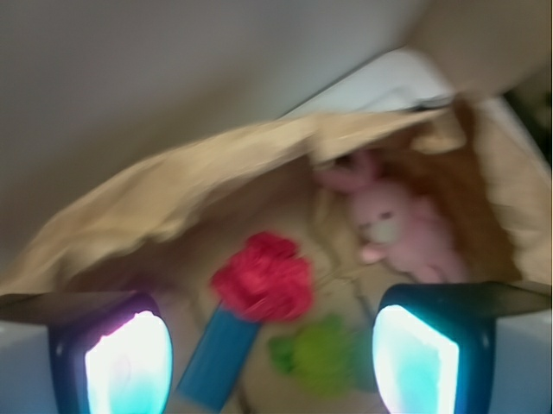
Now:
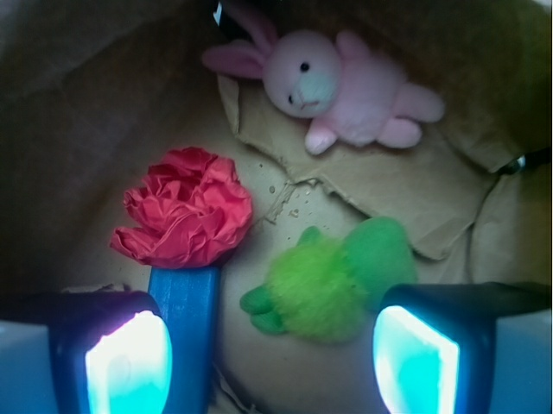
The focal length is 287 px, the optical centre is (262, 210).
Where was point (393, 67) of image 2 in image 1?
[445, 235]
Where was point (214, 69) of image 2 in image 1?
[321, 182]
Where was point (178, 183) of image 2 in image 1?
[266, 259]
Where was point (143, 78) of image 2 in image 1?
hidden
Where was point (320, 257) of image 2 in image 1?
[339, 346]
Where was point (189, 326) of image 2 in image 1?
[232, 353]
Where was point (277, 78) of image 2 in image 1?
[363, 207]
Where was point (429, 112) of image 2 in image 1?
[453, 277]
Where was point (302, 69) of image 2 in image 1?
[384, 213]
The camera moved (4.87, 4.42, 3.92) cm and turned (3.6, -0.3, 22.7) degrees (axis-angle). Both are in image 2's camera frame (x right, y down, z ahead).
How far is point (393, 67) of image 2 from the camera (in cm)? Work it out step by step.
In image 1: (445, 235)
Lens distortion: too large to triangulate
Depth ≈ 11.9 cm
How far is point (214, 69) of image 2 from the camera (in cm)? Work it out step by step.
In image 1: (321, 182)
Lens distortion: small
Without the rotation = (321, 182) rotated by (-3.6, 0.3, -22.7) degrees = (310, 179)
Parallax in y = 179 - 69 = 110 px
Pixels from centre = 179 - 210 = -31 px
Depth = (focal length · move down - pixels from centre · move ahead) / parallax = (287 · 4.42 - (-31) · 3.92) / 110 = (1268.54 - (-121.52)) / 110 = 1390.06 / 110 = 12.6 cm
